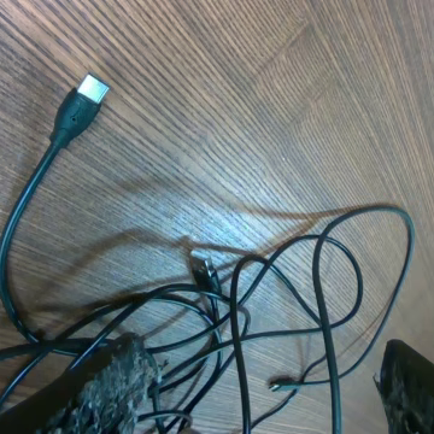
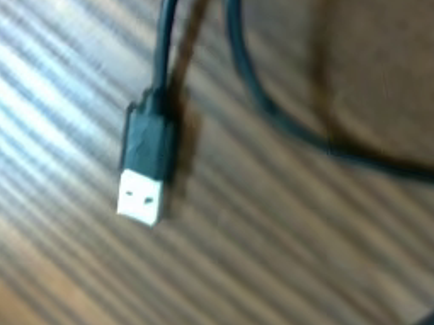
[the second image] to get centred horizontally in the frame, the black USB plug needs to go right.
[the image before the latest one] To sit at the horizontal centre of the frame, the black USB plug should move right.
